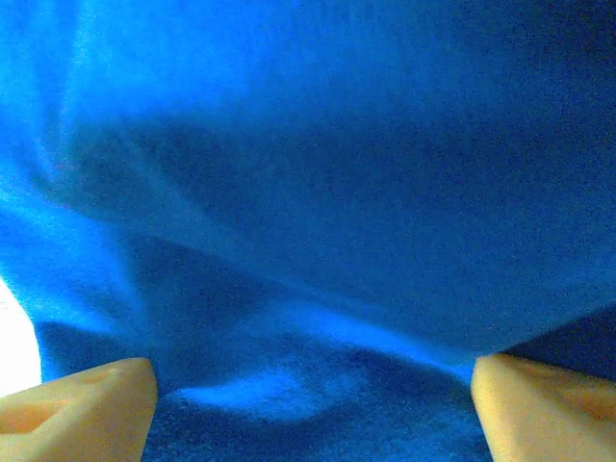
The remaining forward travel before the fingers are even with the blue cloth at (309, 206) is 1.1 cm.
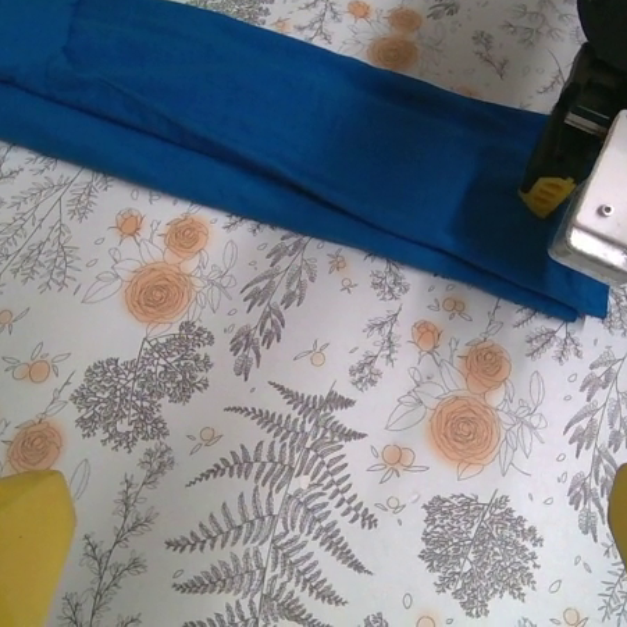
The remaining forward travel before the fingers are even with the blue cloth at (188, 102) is 33.0 cm.
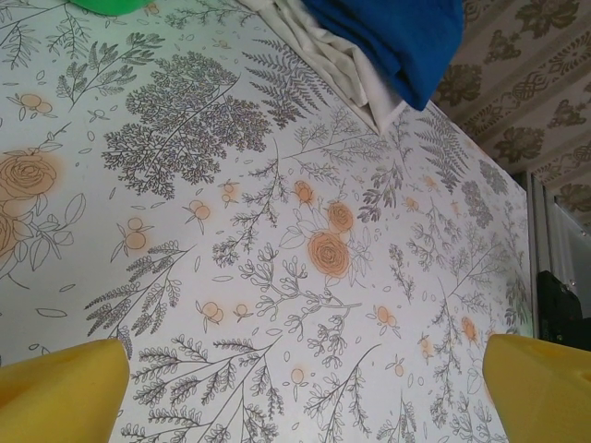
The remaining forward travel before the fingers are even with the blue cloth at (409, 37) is 31.4 cm.
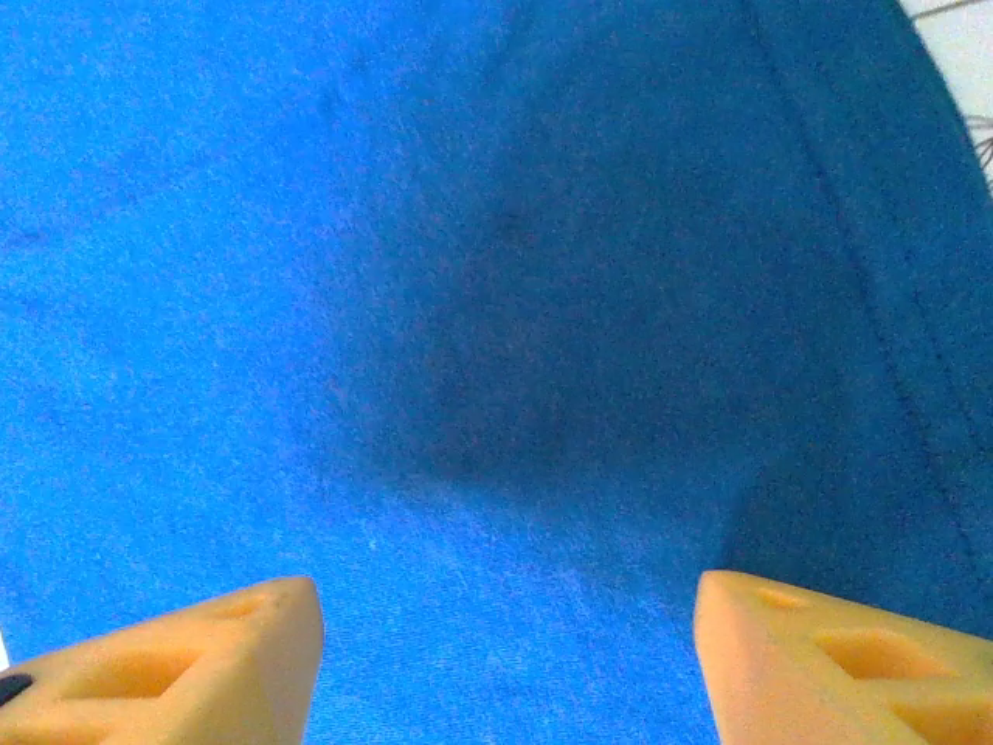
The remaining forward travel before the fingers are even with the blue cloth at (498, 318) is 3.7 cm.
